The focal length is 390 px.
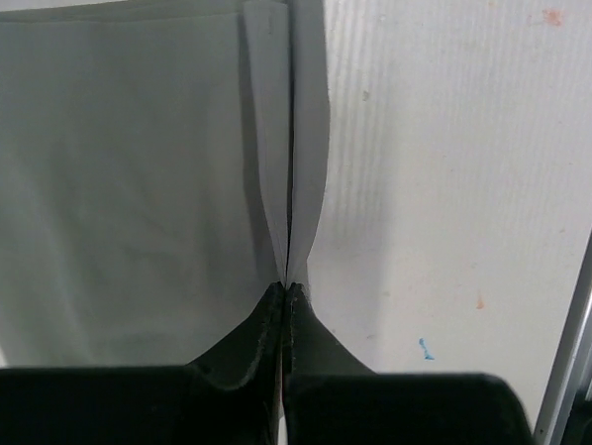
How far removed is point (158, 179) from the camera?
15.1 centimetres

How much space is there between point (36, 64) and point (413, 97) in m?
0.136

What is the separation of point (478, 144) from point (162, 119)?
13.0cm

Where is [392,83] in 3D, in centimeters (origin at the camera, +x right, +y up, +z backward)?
(3.8, 5.5, -15.0)

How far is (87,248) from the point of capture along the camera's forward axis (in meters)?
0.155

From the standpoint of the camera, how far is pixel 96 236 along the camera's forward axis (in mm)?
154

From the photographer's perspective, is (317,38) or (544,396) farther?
(544,396)

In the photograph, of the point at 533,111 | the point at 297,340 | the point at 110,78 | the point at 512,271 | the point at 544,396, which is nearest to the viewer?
the point at 297,340

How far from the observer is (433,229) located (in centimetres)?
17.4

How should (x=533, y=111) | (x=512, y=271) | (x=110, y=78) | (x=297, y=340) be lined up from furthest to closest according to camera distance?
(x=512, y=271)
(x=533, y=111)
(x=110, y=78)
(x=297, y=340)

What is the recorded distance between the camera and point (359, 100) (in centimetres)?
15.1

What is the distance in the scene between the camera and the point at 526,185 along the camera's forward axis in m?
0.174

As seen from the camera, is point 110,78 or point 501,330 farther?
point 501,330

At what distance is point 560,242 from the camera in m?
0.187

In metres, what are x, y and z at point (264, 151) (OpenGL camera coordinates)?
(-0.012, 0.028, -0.151)

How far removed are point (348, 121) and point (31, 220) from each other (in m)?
0.127

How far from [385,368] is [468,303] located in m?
0.054

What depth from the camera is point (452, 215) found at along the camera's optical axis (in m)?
0.173

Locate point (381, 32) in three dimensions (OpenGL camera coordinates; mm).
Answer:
(32, 72, -144)

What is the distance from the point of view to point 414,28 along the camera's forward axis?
14.5cm

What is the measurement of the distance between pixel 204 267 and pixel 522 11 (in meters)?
0.164

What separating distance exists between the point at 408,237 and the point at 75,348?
0.153 m
